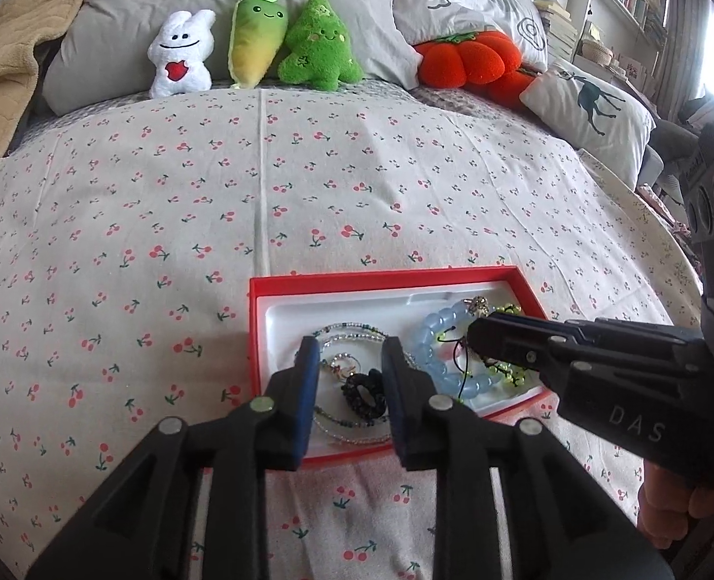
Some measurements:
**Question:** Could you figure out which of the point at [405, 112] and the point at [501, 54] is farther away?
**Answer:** The point at [501, 54].

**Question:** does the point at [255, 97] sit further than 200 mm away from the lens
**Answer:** Yes.

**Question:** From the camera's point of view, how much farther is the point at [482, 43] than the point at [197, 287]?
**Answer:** 361 mm.

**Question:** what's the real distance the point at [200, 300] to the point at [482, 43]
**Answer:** 870 mm.

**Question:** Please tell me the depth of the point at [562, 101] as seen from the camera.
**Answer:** 539 mm.

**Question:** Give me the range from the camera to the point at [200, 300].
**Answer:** 186 mm.

